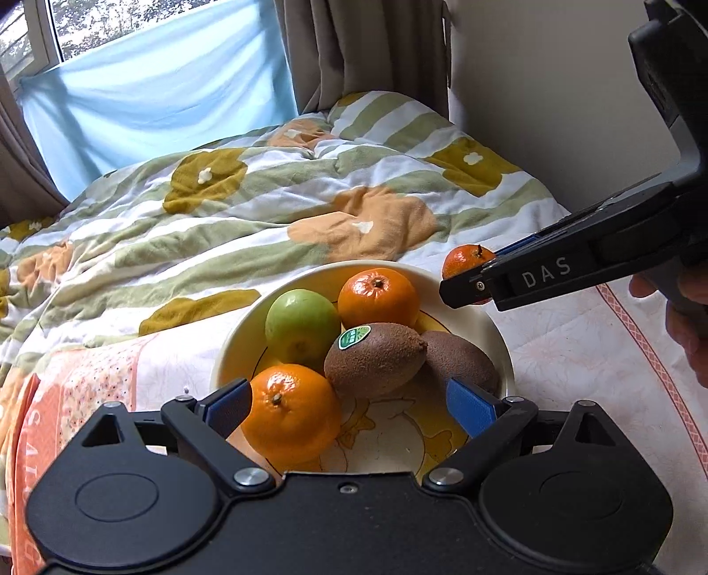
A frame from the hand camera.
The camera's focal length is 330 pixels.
longest side of the brown fuzzy stickered kiwi at (370, 360)	6.2 cm.
estimated width of the brown fuzzy stickered kiwi at (370, 360)	4.2 cm.
depth to the green apple	21.4 cm.
